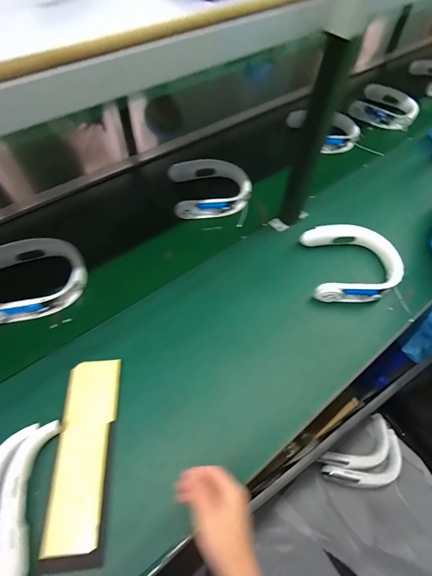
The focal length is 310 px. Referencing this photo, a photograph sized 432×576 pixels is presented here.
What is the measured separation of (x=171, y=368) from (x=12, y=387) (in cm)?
33.2

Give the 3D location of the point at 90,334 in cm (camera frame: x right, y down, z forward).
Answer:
(-26.0, 9.6, 65.0)

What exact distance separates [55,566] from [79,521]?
5.3 centimetres

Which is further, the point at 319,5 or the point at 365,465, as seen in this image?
the point at 365,465

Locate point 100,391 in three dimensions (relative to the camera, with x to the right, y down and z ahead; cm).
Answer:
(-20.7, 18.6, 56.7)

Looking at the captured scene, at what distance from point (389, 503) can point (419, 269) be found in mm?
579

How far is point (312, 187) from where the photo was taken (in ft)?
3.573

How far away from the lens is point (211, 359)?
2.628 ft

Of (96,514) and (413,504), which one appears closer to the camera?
(96,514)

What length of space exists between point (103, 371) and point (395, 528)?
0.750 metres

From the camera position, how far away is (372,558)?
695 millimetres

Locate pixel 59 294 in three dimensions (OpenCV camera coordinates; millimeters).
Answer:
(-317, 13, 639)

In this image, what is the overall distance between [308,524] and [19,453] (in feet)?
2.196

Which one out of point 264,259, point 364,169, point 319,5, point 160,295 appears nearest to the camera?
point 319,5

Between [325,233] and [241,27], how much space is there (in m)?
0.465

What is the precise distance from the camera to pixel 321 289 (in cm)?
66.1

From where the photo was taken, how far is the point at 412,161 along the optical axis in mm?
1023

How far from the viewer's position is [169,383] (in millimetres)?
782

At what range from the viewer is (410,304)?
711mm

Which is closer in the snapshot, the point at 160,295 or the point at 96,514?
the point at 96,514

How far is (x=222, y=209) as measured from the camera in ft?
2.718

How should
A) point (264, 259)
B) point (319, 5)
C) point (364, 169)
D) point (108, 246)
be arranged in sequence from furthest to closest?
point (108, 246) → point (364, 169) → point (264, 259) → point (319, 5)

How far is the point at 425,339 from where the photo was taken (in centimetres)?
96.5
